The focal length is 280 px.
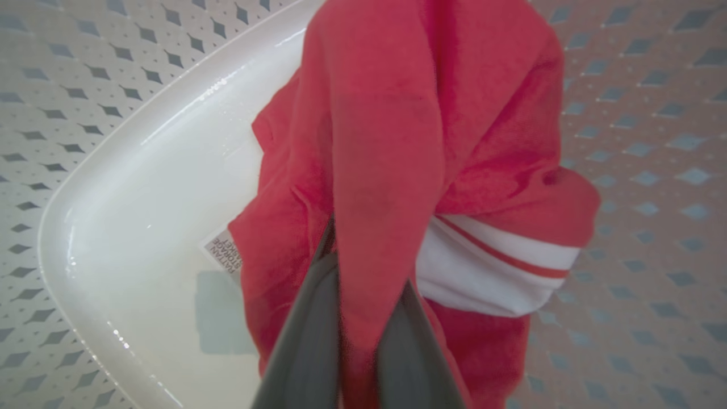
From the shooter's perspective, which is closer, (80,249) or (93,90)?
(93,90)

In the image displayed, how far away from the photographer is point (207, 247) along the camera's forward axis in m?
0.143

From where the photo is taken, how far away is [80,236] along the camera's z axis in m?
0.136

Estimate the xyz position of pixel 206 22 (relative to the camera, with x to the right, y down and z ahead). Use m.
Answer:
(-0.070, -0.078, 0.119)

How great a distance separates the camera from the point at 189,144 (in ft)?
0.450

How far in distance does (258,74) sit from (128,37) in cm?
5.3

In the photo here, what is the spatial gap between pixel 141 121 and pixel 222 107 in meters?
0.040

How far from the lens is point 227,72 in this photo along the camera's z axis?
0.457ft

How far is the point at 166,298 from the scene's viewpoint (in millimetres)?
144

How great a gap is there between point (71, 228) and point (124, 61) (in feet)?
0.300

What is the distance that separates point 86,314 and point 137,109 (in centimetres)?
10.8

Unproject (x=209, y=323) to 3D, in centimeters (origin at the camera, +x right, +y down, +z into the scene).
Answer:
(-8.3, 6.8, 14.6)

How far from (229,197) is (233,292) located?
0.051m

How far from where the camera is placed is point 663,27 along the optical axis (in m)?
0.073

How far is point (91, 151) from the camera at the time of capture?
0.416ft

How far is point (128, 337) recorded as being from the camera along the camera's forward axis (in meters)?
0.141

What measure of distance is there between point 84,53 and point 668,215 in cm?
21.9

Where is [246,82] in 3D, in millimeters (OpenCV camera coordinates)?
(-60, -59, 138)

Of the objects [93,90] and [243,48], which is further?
[243,48]

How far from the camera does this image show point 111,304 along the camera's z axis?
0.140m

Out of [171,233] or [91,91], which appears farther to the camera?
[171,233]
